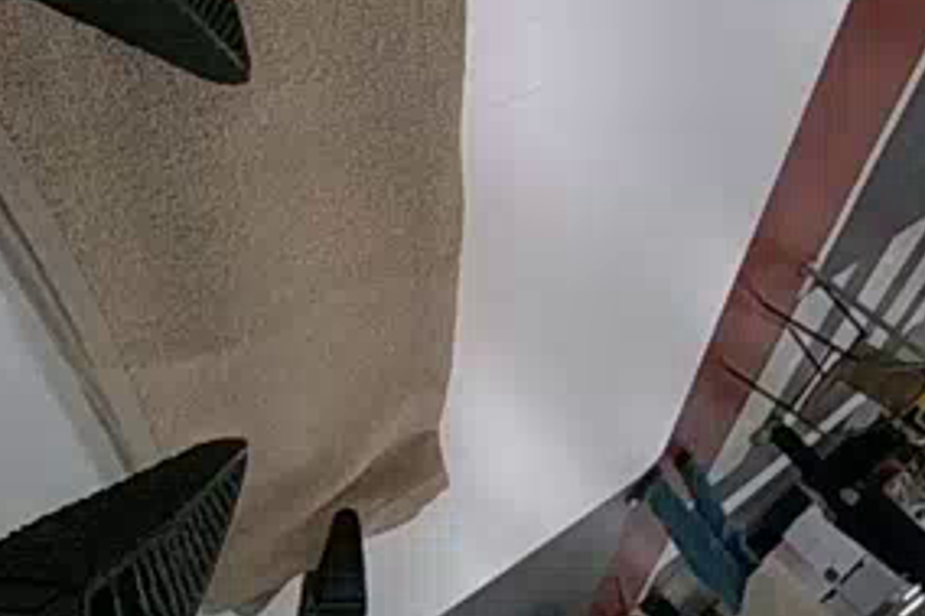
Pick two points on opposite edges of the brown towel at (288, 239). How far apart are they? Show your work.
Physical span ≈ 17.9 cm
Edges: (1, 239), (457, 239)
Apparent span = 457 − 1 = 456 px
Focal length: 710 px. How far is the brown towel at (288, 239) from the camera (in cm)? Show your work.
Depth = focal length × physical span ÷ apparent span = 710 × 17.9 ÷ 456 = 27.9 cm
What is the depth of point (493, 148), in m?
0.348
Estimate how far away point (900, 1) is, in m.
2.439
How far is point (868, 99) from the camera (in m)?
2.756
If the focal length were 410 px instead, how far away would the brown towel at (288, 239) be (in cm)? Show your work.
Depth = focal length × physical span ÷ apparent span = 410 × 17.9 ÷ 456 = 16.1 cm
